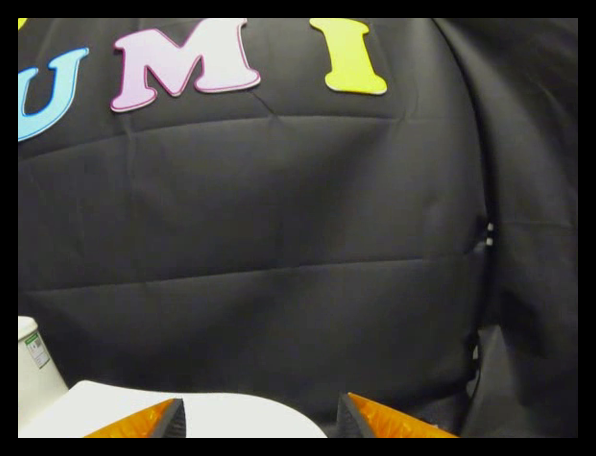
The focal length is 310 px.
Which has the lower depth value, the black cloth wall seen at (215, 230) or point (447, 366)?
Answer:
The black cloth wall seen at (215, 230)
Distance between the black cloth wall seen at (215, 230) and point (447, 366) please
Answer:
902 mm
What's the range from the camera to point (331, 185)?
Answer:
739 mm
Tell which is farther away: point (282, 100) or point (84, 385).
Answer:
Point (282, 100)
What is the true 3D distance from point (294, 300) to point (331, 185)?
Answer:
332 mm
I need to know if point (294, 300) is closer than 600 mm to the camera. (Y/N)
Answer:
N
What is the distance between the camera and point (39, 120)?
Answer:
581 mm
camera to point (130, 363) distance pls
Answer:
678 mm
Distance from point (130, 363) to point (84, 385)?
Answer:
248 mm
